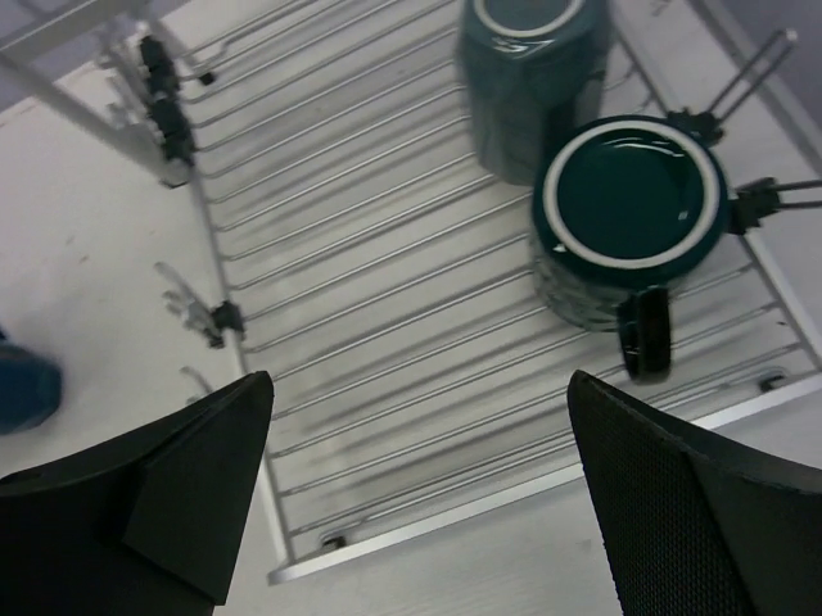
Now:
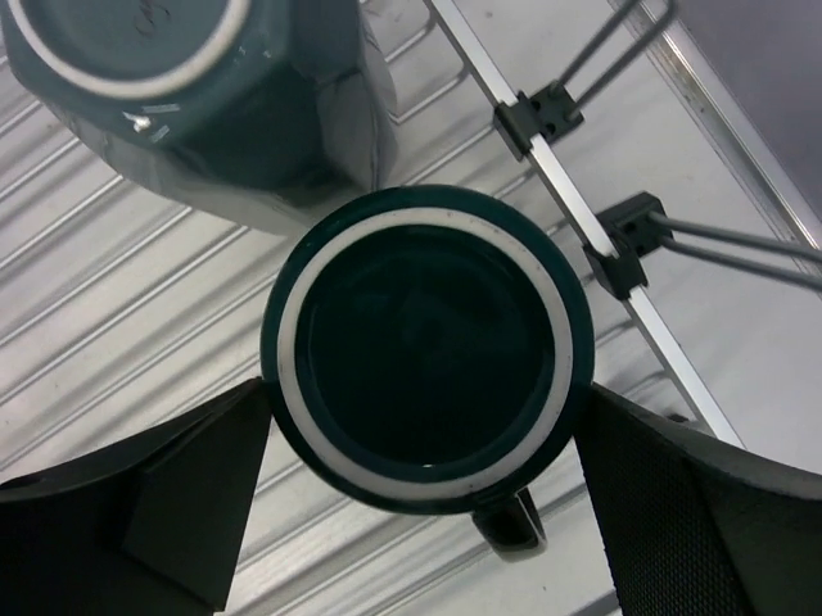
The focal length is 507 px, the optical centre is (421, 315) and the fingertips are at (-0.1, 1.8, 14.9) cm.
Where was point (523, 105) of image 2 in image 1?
[685, 116]
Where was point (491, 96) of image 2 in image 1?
[665, 110]
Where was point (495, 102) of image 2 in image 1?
[667, 111]
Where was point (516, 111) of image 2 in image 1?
[681, 117]
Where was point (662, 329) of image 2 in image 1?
[775, 268]
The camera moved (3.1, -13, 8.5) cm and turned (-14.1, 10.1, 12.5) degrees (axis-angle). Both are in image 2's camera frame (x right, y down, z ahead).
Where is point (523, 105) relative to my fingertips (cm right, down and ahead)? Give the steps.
Same point in image 1: (685, 116)
Lens distortion: small
Corrected for the turn = (685, 116) rotated by (14.1, -10.1, -12.5) degrees = (545, -75)
Shift in y = -75 - 105 = -180 px
Pixels from centre = -75 - 315 = -390 px
Depth = (focal length · move down - pixels from centre · move ahead) / shift = (507 · (-13) - (-390) · 8.5) / (-180) = (-6591 - (-3315)) / (-180) = -3276 / (-180) = 18.2 cm
Right of the camera = (x - centre x) · depth / focal length = (523 - 421) · 18.2 / 507 = 3.7 cm
Down from the camera = (y - centre y) · depth / focal length = (105 - 315) · 18.2 / 507 = -7.5 cm
From the fingertips = (right, down, depth) - fingertips = (3.7, -7.5, 18.2) - (-0.1, 1.8, 14.9) = (3.8, -9.3, 3.3) cm
Between the fingers? no
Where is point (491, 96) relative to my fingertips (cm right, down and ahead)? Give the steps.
Same point in image 1: (665, 110)
Lens distortion: small
Corrected for the turn = (665, 110) rotated by (14.1, -10.1, -12.5) degrees = (524, -80)
Shift in y = -80 - 96 = -176 px
Pixels from centre = -80 - 315 = -395 px
Depth = (focal length · move down - pixels from centre · move ahead) / shift = (507 · (-13) - (-395) · 8.5) / (-176) = (-6591 - (-3357.5)) / (-176) = -3233.5 / (-176) = 18.4 cm
Right of the camera = (x - centre x) · depth / focal length = (491 - 421) · 18.4 / 507 = 2.5 cm
Down from the camera = (y - centre y) · depth / focal length = (96 - 315) · 18.4 / 507 = -7.9 cm
From the fingertips = (right, down, depth) - fingertips = (2.5, -7.9, 18.4) - (-0.1, 1.8, 14.9) = (2.6, -9.7, 3.5) cm
Between the fingers? no
